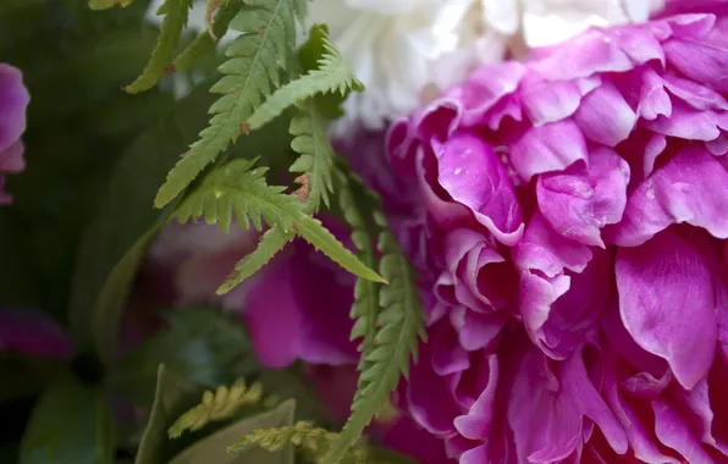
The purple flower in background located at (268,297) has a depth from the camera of 37 centimetres.
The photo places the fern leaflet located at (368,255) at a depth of 33 centimetres.
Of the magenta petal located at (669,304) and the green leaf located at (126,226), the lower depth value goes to the magenta petal.
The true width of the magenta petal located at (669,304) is 2 centimetres.
